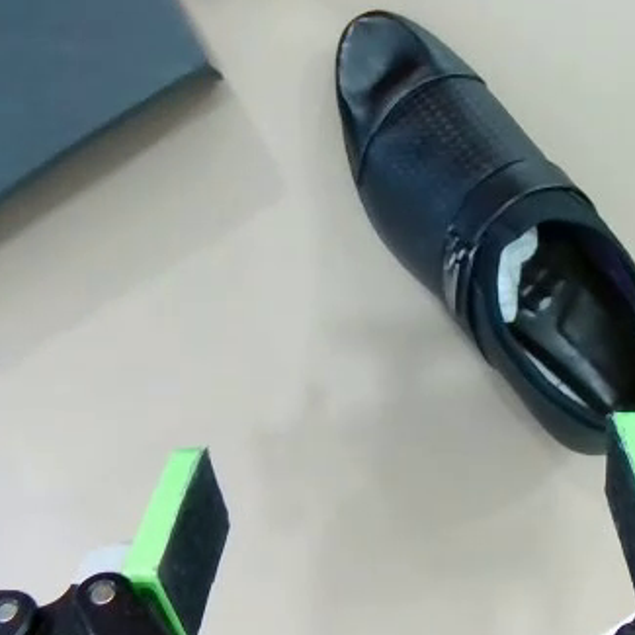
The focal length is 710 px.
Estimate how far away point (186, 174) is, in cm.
40.1
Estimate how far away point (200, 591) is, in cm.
11.6
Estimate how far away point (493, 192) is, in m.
0.318
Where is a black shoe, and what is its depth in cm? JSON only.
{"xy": [465, 200], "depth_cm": 32.6}
